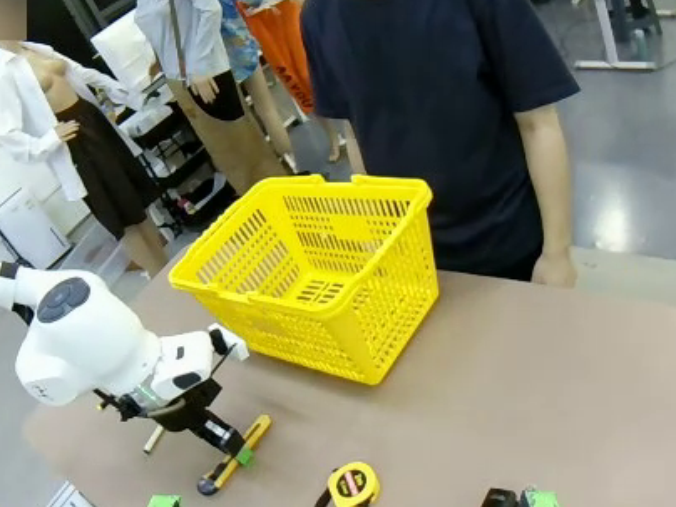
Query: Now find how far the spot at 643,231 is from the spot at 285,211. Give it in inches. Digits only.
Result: 67.4
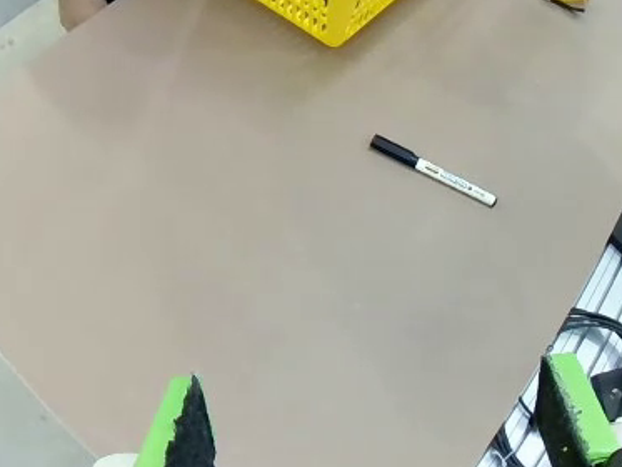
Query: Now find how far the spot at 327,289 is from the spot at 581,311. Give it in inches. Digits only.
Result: 13.8
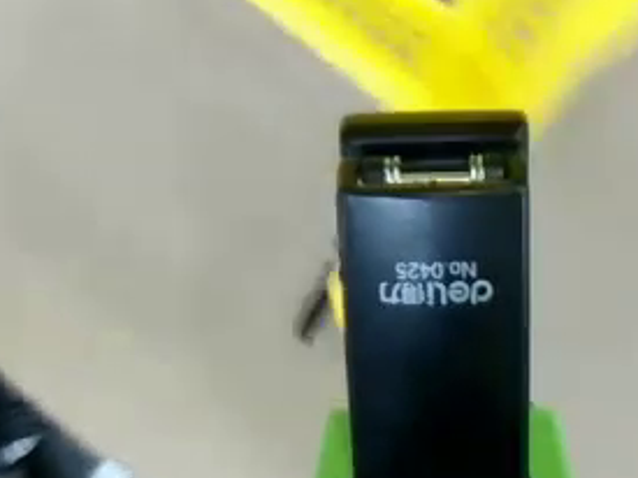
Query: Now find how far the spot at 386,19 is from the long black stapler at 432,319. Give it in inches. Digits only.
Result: 11.1
